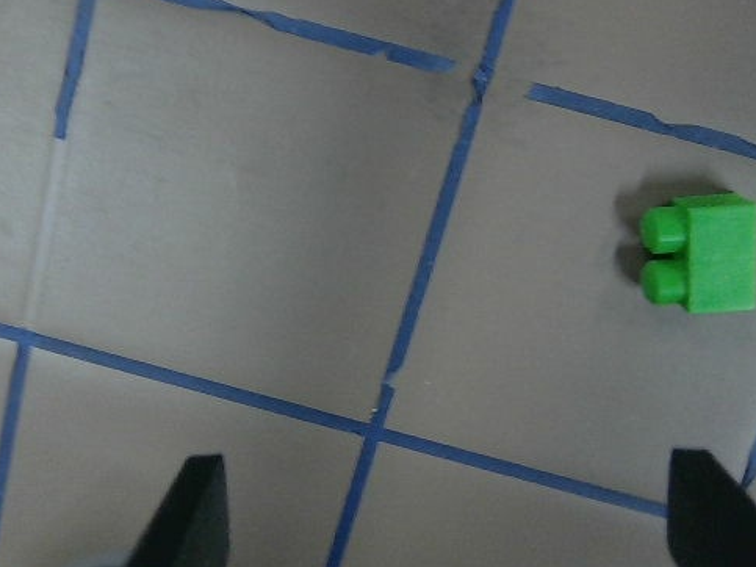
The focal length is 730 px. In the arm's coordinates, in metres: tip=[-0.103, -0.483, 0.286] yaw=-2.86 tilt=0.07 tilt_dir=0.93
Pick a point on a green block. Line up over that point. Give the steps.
Green block: at (705, 237)
Going straight down, the gripper lands at: (436, 227)
Offset right in the image ≈ 0.149 m
Offset up in the image ≈ -0.002 m
Image right, in the arm's axes = (cos(yaw), sin(yaw)) = (cos(-2.86), sin(-2.86)) = (-0.961, -0.278)
Image up, in the arm's axes = (-sin(yaw), cos(yaw)) = (0.278, -0.961)
Move = offset right × image right + offset up × image up = 0.149 × (-0.961, -0.278) + (-0.002) × (0.278, -0.961) = (-0.144, -0.040) m
New position = tip + move = (-0.103, -0.483) + (-0.144, -0.040) = (-0.247, -0.523) m
Length of the move = √((-0.144)² + (-0.040)²) = 0.149 m
Already lined up (within 0.02 m)? 0.149 ≥ 0.02, so no
